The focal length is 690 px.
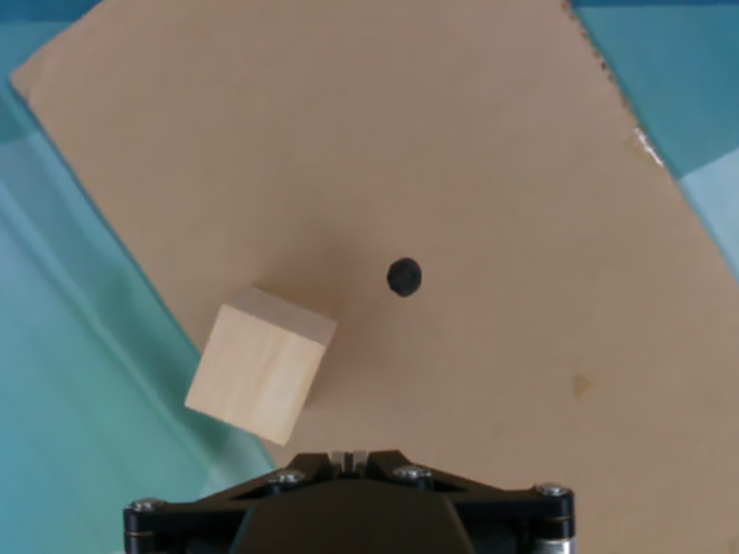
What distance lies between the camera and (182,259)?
16.33 inches

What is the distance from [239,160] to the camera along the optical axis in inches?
15.88

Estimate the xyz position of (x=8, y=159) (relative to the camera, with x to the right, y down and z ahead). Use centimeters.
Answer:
(-21.6, -7.0, 41.4)

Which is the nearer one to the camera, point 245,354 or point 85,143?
point 245,354

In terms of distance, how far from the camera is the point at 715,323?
0.40m

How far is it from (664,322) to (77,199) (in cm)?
35.1

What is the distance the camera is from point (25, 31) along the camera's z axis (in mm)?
405

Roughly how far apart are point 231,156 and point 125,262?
9.3cm

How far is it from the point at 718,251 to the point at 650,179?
0.06 metres

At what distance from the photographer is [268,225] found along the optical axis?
408 mm

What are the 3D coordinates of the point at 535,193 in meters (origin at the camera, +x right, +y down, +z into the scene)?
(0.093, -0.047, 0.396)

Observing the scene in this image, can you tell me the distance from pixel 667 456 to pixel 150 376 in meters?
0.32

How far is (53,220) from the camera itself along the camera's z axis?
418mm

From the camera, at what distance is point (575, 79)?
1.269 feet

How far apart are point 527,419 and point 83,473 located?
282mm

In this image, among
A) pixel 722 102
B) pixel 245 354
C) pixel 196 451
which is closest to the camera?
pixel 245 354

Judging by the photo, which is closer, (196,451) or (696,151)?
(696,151)

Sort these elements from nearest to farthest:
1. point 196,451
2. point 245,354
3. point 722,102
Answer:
point 245,354
point 722,102
point 196,451

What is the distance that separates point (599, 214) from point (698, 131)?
69mm

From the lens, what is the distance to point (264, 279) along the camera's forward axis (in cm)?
41.3

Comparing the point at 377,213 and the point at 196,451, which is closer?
the point at 377,213

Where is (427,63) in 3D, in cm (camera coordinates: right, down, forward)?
(3.2, -11.8, 38.9)

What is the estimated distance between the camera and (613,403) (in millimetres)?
410
